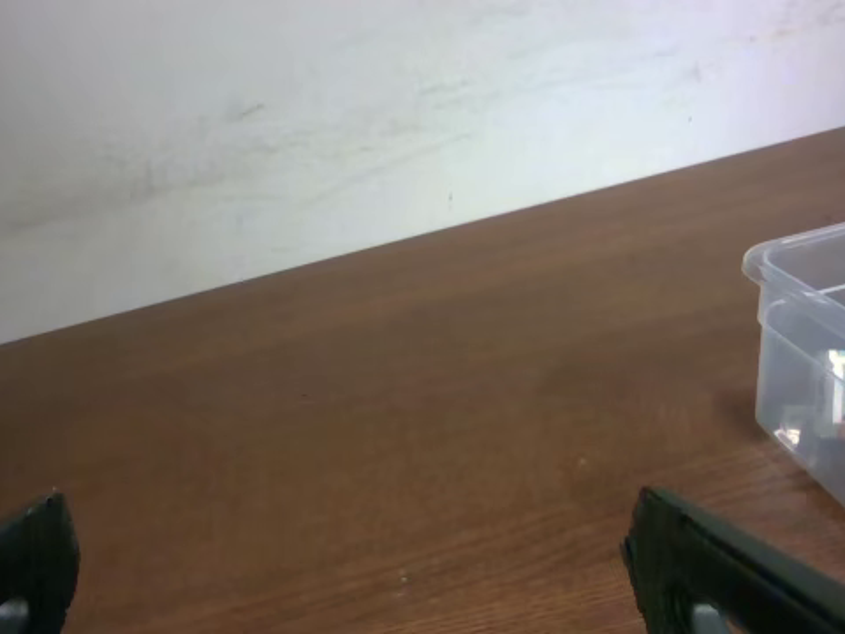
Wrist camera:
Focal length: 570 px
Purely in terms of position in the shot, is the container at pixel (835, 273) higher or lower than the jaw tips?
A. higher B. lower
A. higher
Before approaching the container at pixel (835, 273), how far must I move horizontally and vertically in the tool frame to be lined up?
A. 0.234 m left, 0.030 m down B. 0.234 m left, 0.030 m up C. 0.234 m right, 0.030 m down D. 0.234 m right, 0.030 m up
C. 0.234 m right, 0.030 m down
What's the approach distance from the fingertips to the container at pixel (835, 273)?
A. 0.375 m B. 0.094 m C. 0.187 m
C. 0.187 m
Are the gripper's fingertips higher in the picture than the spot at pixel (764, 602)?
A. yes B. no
A. yes
